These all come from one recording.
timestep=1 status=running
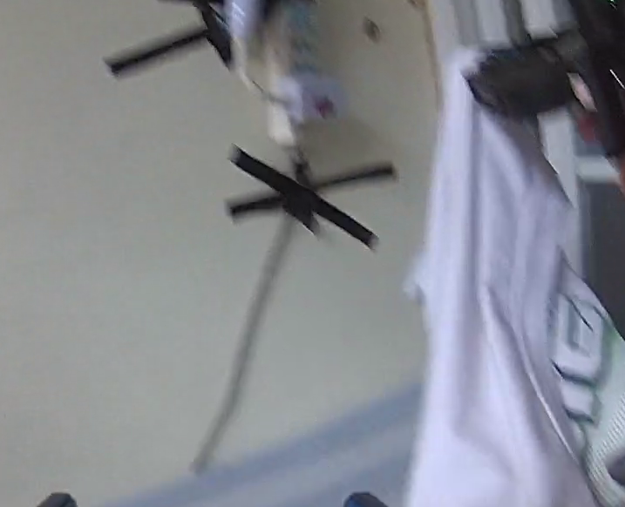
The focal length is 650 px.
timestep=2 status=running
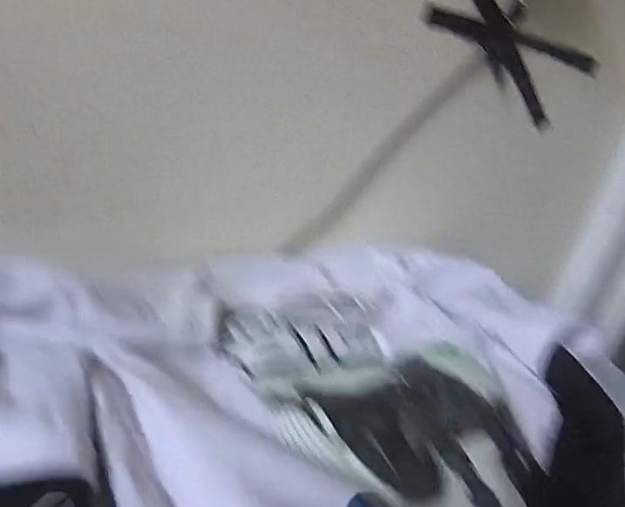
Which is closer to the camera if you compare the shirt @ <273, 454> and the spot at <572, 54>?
The shirt @ <273, 454>
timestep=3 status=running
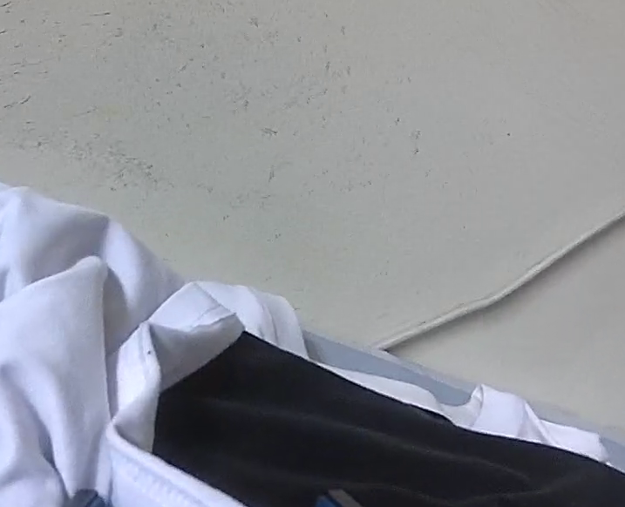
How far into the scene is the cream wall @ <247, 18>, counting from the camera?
Approx. 10.9 in
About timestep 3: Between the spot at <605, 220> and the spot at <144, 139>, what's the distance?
Approx. 10.9 in
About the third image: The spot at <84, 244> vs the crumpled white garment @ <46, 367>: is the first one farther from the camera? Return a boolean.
True
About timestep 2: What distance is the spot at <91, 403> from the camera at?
Approx. 13.6 in
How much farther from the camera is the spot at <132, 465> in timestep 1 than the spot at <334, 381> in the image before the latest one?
6.7 in
